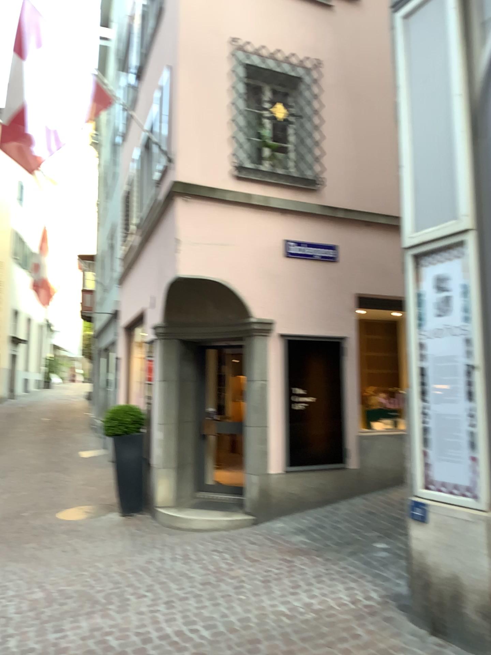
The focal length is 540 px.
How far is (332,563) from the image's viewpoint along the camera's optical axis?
14.5 ft

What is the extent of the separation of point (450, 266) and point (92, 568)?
362 cm

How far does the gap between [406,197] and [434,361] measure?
3.52ft

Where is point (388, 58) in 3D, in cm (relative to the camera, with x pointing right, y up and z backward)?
(122, 221, -457)

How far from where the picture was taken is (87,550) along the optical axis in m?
4.89

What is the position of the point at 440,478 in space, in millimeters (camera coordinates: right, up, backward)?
(1193, -965, -3305)

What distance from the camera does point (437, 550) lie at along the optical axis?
3.18m

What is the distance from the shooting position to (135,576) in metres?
4.25

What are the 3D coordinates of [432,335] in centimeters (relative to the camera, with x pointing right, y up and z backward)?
(118, -9, -339)

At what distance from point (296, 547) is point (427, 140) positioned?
354 cm

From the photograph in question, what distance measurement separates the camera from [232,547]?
16.1ft

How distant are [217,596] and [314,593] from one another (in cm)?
68

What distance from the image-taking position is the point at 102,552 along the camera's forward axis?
482 centimetres

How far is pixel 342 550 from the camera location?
4746mm

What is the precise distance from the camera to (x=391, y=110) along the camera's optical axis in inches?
190

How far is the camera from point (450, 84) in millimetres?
3354
